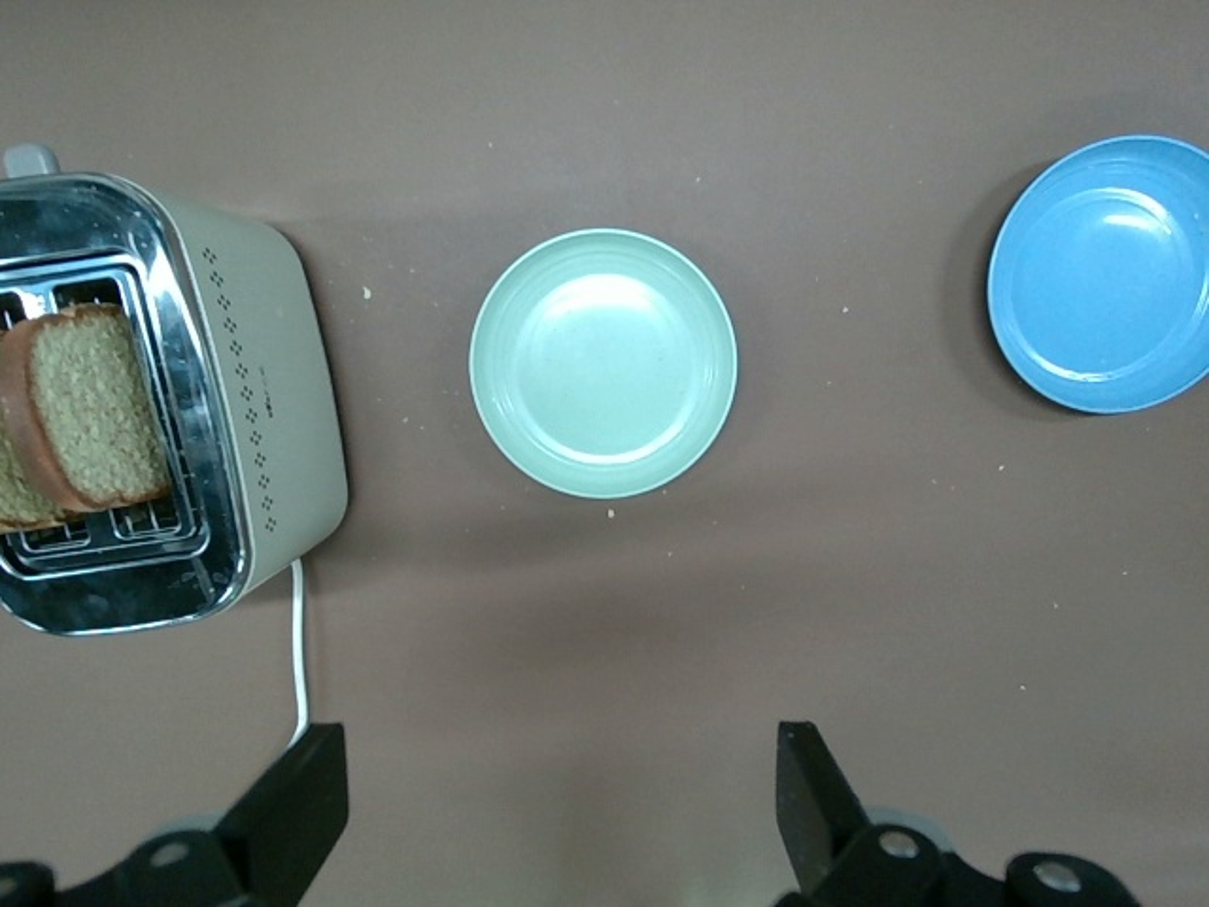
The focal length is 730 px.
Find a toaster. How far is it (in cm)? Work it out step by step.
Position in the image: (208, 282)
Edges: (173, 197), (173, 624)
Span in pixels = 624 - 197 = 427 px
Actual span ≈ 23.9 cm
Distance = focal length × actual span / span in pixels = 730 × 23.9 / 427 = 40.9 cm
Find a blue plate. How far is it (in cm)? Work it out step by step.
Position in the image: (1098, 288)
Edges: (1098, 144), (1098, 410)
Span in pixels = 410 - 144 = 266 px
Actual span ≈ 19.1 cm
Distance = focal length × actual span / span in pixels = 730 × 19.1 / 266 = 52.4 cm
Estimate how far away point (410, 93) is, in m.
0.533
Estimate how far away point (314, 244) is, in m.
0.552
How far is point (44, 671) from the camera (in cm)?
61.1
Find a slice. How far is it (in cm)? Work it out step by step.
Position in the image: (72, 395)
Edges: (52, 316), (103, 509)
Span in pixels = √((103 - 52)² + (509 - 316)²) = 200 px
Actual span ≈ 10.0 cm
Distance = focal length × actual span / span in pixels = 730 × 10.0 / 200 = 36.5 cm
